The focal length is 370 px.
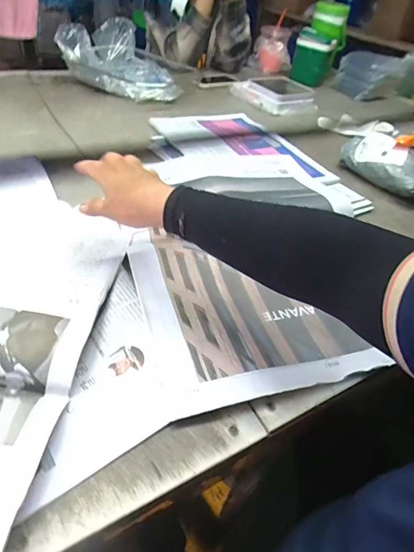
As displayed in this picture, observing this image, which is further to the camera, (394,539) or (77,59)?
(77,59)

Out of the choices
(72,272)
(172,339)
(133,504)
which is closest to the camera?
(133,504)

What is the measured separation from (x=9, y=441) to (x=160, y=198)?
0.260 m

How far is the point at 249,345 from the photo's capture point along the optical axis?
0.421 m

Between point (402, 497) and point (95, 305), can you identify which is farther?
point (95, 305)

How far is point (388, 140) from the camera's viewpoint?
78.5 centimetres

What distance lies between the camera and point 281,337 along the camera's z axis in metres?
0.446

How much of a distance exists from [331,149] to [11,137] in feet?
2.331

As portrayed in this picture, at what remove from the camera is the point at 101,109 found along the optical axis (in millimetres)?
954

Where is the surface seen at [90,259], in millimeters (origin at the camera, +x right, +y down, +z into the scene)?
(-154, -21, 484)

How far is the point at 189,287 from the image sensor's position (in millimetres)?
484

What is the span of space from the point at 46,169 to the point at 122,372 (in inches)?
18.63

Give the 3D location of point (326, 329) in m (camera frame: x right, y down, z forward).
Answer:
(0.150, 0.067, 0.464)

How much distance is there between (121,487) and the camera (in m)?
0.310

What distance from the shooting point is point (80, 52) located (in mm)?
1032

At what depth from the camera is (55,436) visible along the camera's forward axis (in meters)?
0.333

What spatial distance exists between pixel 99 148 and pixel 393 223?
618mm

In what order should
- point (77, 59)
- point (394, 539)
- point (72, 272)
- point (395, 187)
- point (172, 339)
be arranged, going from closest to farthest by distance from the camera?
point (394, 539), point (172, 339), point (72, 272), point (395, 187), point (77, 59)

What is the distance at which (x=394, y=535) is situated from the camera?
0.721 feet

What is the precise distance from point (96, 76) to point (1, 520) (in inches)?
40.85

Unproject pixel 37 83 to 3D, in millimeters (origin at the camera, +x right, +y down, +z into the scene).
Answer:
(-483, -548, 1049)

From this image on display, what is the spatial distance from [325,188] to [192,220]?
0.393 metres
